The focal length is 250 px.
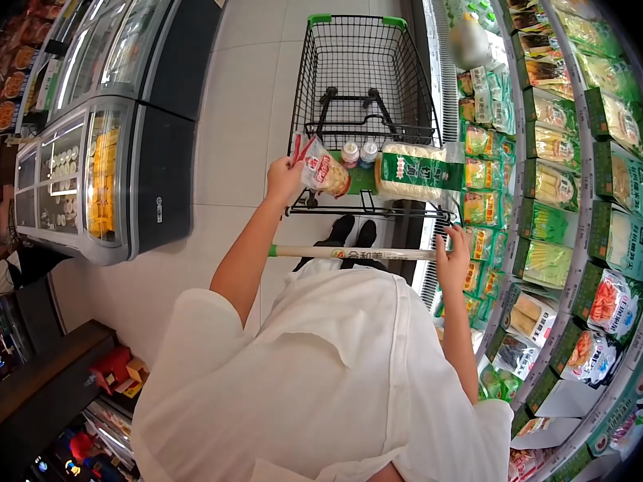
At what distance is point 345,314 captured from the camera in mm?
324

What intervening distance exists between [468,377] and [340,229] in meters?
1.22

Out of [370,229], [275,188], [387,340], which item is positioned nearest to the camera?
[387,340]

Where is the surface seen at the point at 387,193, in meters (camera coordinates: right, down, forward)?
(0.195, -0.140, 0.705)

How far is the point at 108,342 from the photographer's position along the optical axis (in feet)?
6.41

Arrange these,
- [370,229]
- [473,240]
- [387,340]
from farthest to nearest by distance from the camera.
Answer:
[370,229], [473,240], [387,340]

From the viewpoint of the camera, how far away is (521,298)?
1.979 ft

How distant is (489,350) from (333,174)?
841 mm

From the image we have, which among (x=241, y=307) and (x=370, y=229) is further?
(x=370, y=229)

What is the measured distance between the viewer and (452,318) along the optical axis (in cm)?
47.0

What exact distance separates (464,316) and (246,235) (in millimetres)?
492

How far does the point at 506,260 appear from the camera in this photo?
2.319 ft

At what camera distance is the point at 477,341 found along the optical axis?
903 mm

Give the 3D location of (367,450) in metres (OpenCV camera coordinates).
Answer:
(0.042, 0.174, 0.150)

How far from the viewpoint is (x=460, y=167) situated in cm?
58.6

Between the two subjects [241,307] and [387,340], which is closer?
[387,340]

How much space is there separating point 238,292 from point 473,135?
1.11 metres

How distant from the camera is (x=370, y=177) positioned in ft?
2.59

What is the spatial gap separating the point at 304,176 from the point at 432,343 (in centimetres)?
50.5

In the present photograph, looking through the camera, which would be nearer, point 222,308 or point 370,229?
point 222,308

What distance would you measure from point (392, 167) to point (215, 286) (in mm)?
538

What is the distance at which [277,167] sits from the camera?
0.58 meters

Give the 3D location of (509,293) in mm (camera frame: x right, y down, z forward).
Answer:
(659, 173, 666)
